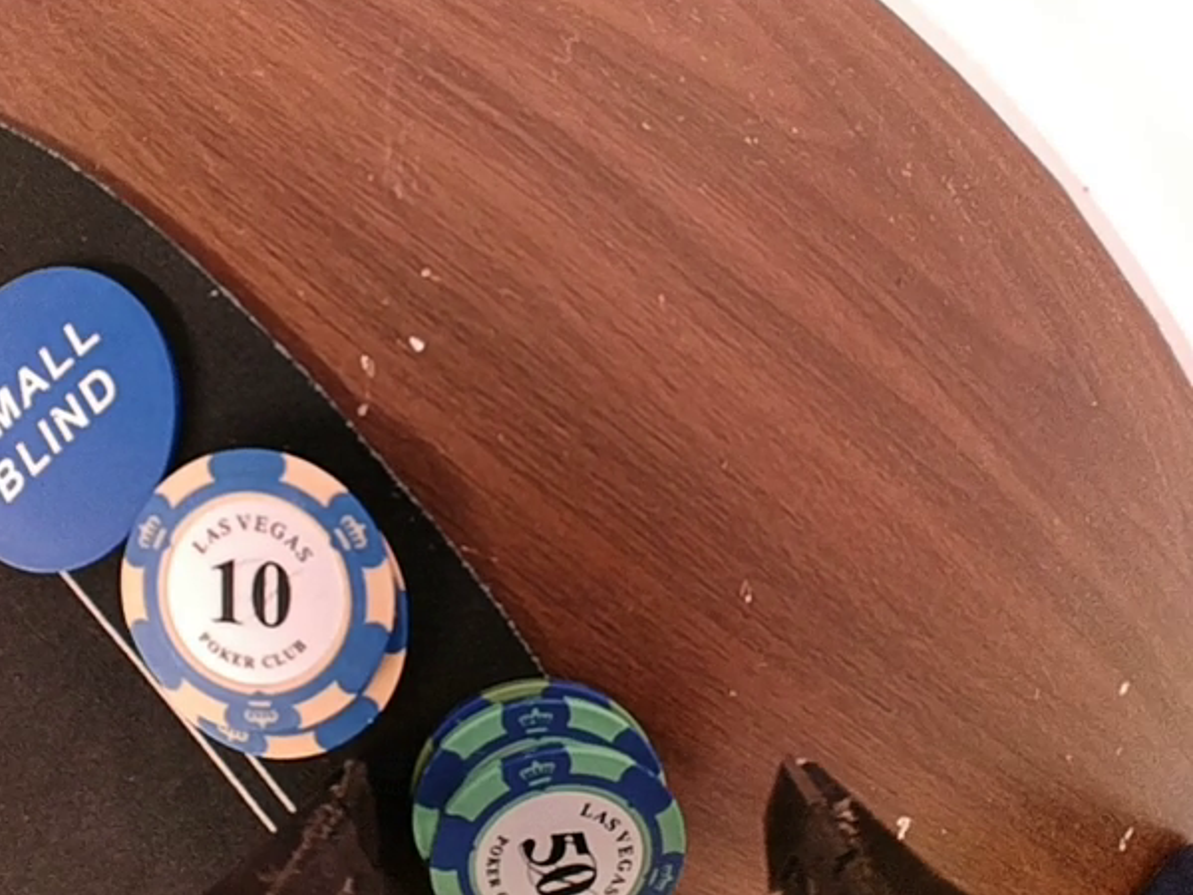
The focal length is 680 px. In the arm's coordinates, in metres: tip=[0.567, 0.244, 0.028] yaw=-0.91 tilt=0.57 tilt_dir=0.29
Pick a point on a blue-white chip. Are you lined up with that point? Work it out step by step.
Blue-white chip: pixel (259, 569)
Where the gripper would land: (577, 806)
Error right in the picture ≈ -0.045 m
Error up in the picture ≈ 0.037 m
Picture right, in the arm's axes = (cos(yaw), sin(yaw)) = (cos(-0.91), sin(-0.91)) = (0.614, -0.790)
Picture up, in the arm's axes = (-sin(yaw), cos(yaw)) = (0.790, 0.614)
Move = error right × picture right + error up × picture up = -0.045 × (0.614, -0.790) + 0.037 × (0.790, 0.614) = (0.002, 0.058) m
Goal = tip + move = (0.567, 0.244) + (0.002, 0.058) = (0.569, 0.302) m
Distance to move = √(0.002² + 0.058²) = 0.058 m
Lined up (within 0.02 m)? 0.058 ≥ 0.02, so no
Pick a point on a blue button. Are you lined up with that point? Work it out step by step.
Blue button: pixel (54, 404)
Where the gripper would land: (577, 806)
Error right in the picture ≈ -0.082 m
Error up in the picture ≈ 0.061 m
Picture right, in the arm's axes = (cos(yaw), sin(yaw)) = (cos(-0.91), sin(-0.91)) = (0.614, -0.790)
Picture up, in the arm's axes = (-sin(yaw), cos(yaw)) = (0.790, 0.614)
Move = error right × picture right + error up × picture up = -0.082 × (0.614, -0.790) + 0.061 × (0.790, 0.614) = (-0.002, 0.102) m
Goal = tip + move = (0.567, 0.244) + (-0.002, 0.102) = (0.565, 0.346) m
Distance to move = √((-0.002)² + 0.102²) = 0.102 m
Lined up (within 0.02 m)? 0.102 ≥ 0.02, so no
